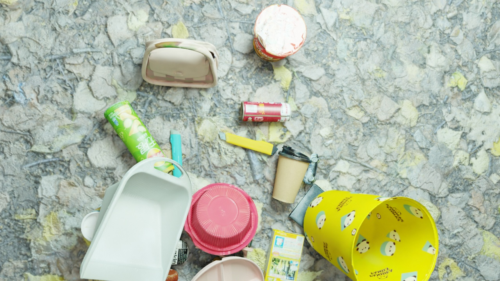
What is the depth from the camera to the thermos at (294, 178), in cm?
96.7
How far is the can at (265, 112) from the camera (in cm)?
97.8
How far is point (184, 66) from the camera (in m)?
0.81
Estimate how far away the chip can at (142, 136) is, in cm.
91.2
